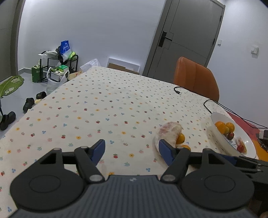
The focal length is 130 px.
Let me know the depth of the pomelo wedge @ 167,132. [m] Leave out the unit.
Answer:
0.220
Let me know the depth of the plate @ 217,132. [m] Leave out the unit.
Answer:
0.253
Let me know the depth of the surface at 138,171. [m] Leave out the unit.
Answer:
0.164
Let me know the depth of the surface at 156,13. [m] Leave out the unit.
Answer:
1.235
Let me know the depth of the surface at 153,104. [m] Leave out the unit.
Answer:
0.350
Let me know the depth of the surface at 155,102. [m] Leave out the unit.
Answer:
0.362
